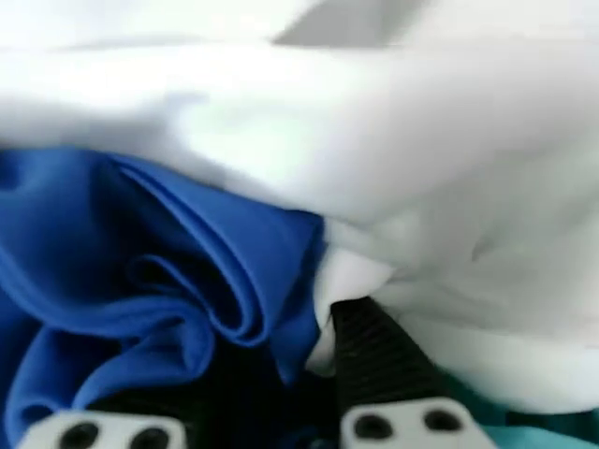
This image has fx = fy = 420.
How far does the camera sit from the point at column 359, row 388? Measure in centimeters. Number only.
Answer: 10.4
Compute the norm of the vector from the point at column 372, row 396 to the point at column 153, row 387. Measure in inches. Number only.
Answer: 2.1
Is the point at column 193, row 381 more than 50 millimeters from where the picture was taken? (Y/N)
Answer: Y
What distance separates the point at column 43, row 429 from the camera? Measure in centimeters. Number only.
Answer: 8.9
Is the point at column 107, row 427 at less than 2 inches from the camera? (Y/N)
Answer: N
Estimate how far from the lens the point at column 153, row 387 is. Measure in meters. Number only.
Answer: 0.106
